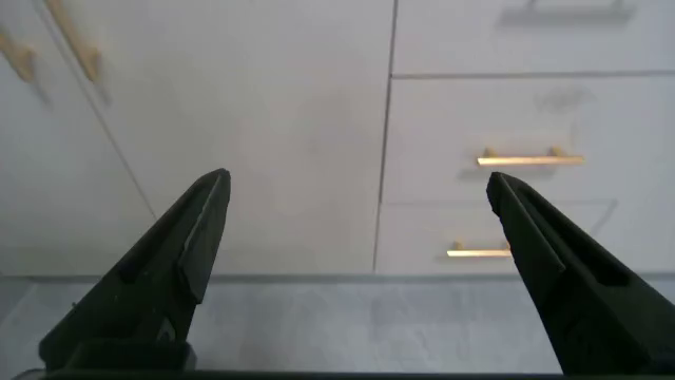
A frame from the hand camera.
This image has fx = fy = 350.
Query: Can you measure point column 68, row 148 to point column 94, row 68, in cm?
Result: 19.0 centimetres.
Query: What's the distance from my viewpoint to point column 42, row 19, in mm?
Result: 435 millimetres.
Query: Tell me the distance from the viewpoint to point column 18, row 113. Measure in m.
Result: 0.538 metres.
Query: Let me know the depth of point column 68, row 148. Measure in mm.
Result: 592 millimetres.
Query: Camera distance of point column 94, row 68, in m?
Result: 0.487 metres.
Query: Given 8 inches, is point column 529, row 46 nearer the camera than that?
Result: No.
